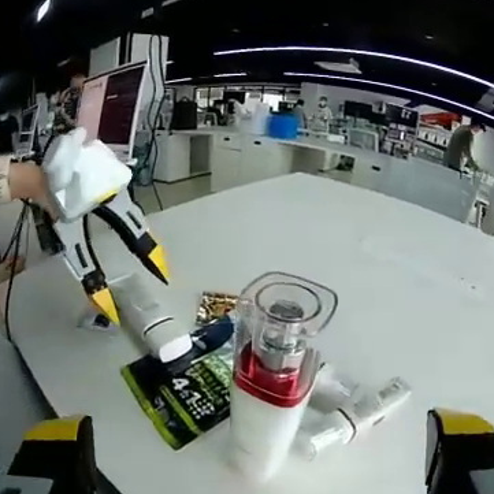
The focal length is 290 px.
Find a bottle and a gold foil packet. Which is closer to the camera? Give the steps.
Bottle: at (282, 309), depth ≈ 11.9 cm
Gold foil packet: at (215, 305), depth ≈ 36.9 cm
Depths: 11.9 < 36.9
Closer to the camera: bottle
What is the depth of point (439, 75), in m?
3.201
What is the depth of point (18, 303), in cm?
32.9
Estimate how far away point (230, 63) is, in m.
4.171
